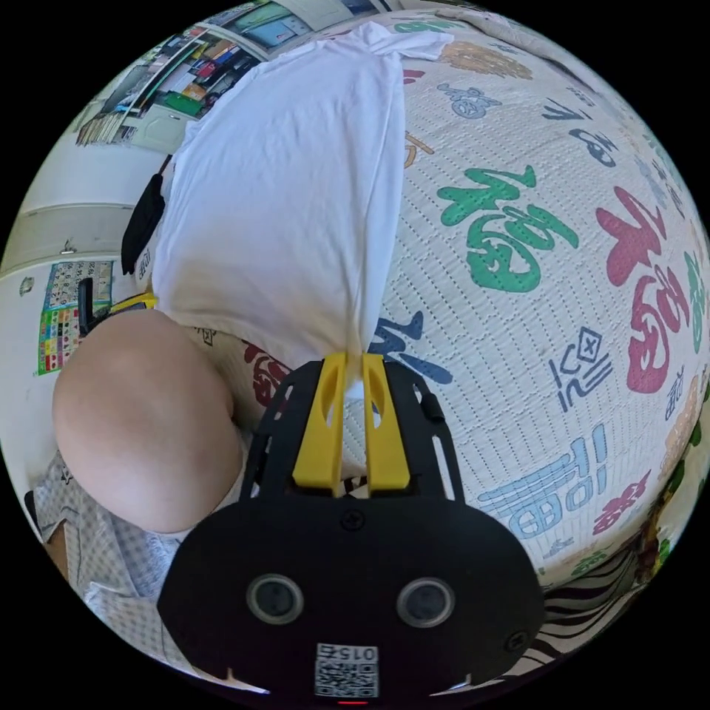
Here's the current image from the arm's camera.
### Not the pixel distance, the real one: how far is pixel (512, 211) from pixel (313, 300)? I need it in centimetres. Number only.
17.7

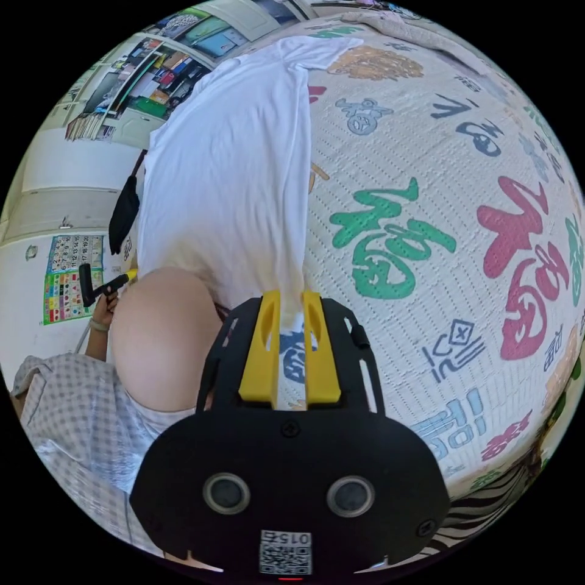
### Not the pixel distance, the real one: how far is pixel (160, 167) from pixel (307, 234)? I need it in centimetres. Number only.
46.3

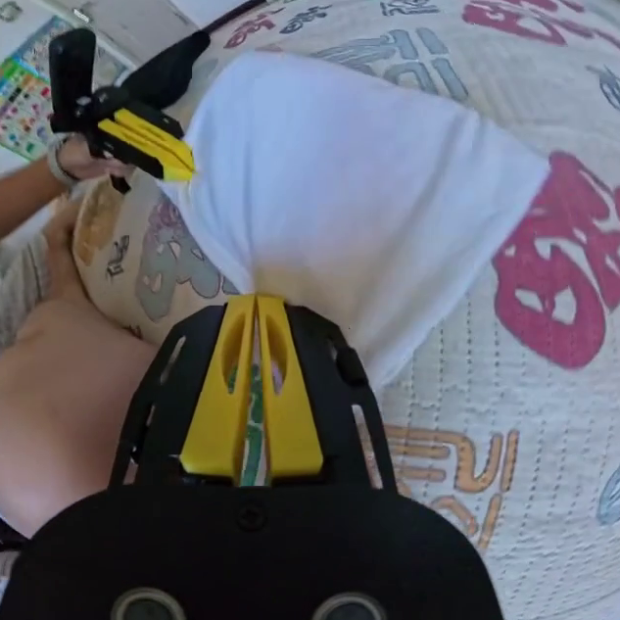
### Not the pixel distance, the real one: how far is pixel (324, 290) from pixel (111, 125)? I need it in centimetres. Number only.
22.7

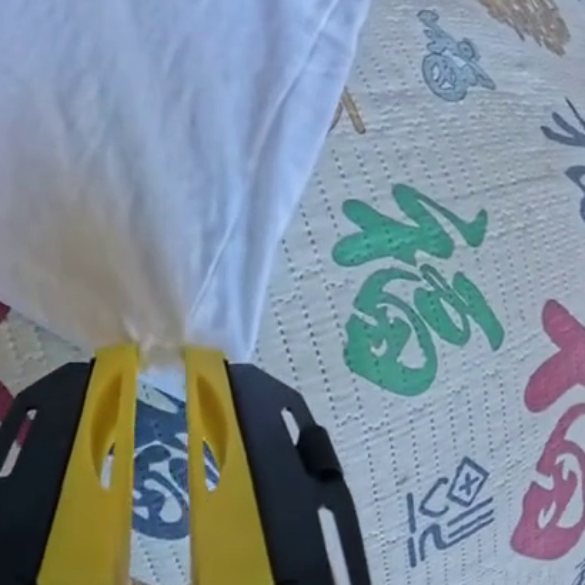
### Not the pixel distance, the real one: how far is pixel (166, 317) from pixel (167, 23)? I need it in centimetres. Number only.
15.5

